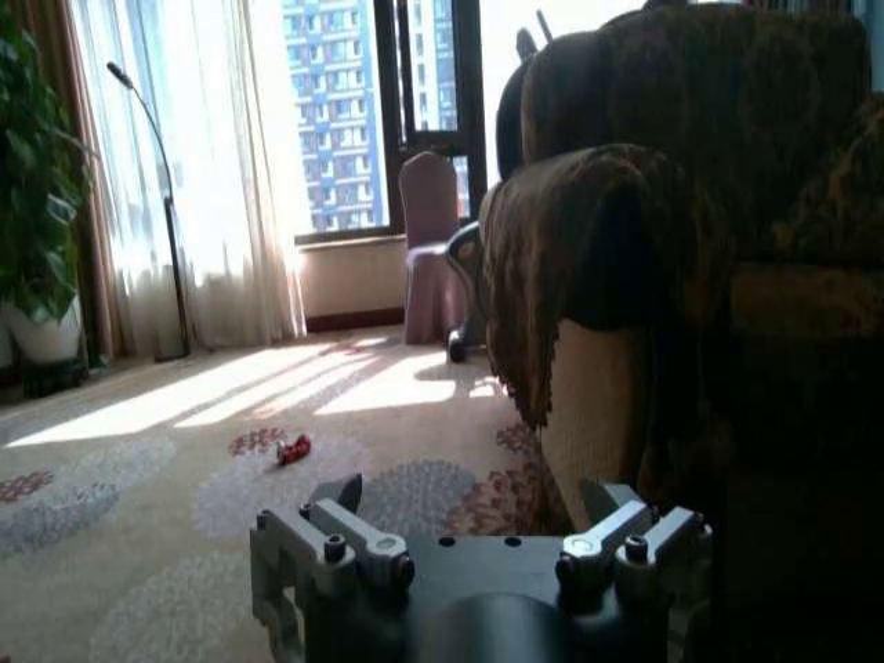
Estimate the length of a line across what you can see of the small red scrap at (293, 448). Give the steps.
Real size ≈ 11.5 cm
Opposite edges: (277, 455), (310, 443)
Apparent size = sqrt((310 - 277)^2 + (455 - 443)^2) = 35 px
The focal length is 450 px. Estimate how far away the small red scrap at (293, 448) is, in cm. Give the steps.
Depth = focal length * real size / apparent size = 450 * 11.5 / 35 = 147.9 cm
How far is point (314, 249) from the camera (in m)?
3.249
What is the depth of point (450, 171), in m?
3.207
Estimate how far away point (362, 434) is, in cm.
170.0
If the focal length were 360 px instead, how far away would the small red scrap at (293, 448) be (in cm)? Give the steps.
Depth = focal length * real size / apparent size = 360 * 11.5 / 35 = 118.3 cm
